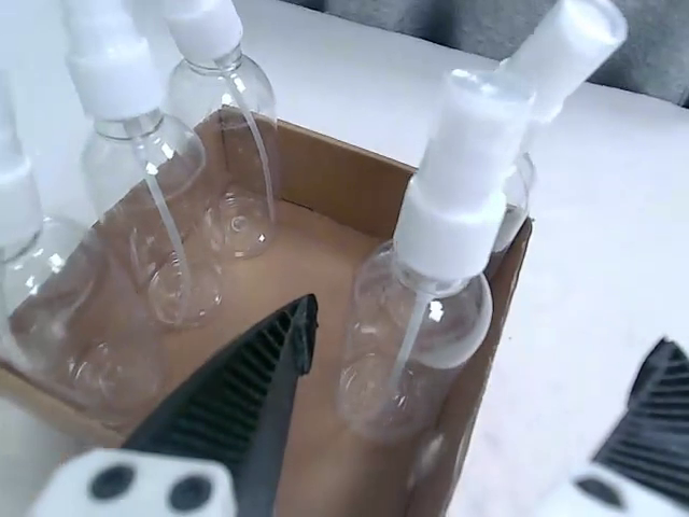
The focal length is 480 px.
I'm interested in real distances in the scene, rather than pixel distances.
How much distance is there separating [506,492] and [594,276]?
13.7 centimetres

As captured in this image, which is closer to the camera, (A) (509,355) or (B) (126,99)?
(B) (126,99)

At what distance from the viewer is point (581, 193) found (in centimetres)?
32.2

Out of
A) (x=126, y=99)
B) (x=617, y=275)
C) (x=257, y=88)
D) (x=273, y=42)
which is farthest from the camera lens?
(x=273, y=42)

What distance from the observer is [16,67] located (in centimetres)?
36.1

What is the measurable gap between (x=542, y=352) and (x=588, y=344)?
0.026 metres

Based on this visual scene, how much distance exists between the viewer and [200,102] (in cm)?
18.5

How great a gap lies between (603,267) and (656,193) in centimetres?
8.6

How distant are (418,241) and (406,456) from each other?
0.124 m

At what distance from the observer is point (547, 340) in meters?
0.250

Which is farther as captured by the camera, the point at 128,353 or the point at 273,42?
the point at 273,42

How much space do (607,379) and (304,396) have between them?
5.81 inches

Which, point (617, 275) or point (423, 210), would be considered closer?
point (423, 210)

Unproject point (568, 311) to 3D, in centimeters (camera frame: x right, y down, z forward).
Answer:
(11.5, 2.8, 26.2)

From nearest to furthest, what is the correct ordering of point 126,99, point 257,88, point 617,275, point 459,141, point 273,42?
point 459,141 → point 126,99 → point 257,88 → point 617,275 → point 273,42

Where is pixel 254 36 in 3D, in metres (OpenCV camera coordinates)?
(-0.085, -0.190, 0.416)

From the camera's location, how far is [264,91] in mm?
201

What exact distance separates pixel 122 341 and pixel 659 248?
0.301 meters

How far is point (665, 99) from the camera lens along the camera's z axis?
368mm

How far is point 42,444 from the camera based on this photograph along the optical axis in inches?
7.93

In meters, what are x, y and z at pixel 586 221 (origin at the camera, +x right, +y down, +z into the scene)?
(0.145, -0.024, 0.306)

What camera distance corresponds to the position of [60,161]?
303mm

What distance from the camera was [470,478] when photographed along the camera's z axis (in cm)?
20.6
